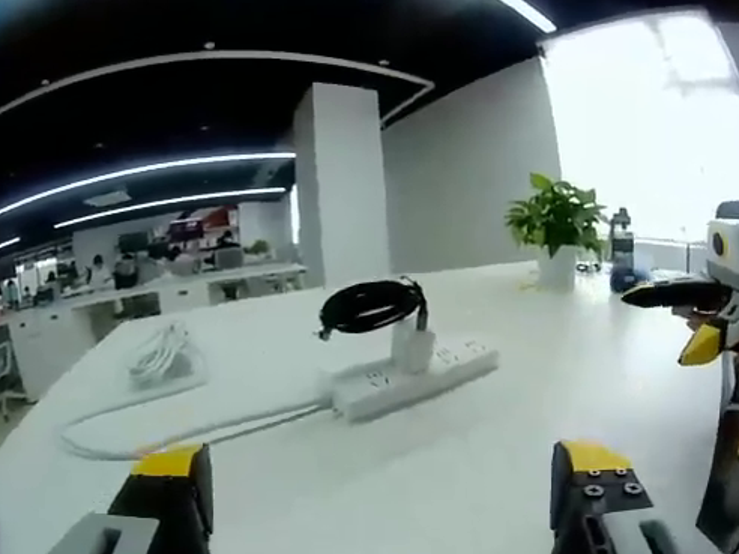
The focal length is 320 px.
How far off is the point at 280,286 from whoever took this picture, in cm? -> 339.0cm
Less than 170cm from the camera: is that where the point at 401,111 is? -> No
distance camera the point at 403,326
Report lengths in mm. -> 309mm
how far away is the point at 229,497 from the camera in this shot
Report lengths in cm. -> 16.8cm
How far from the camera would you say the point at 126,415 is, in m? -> 0.265m
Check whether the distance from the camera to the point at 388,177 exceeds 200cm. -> Yes
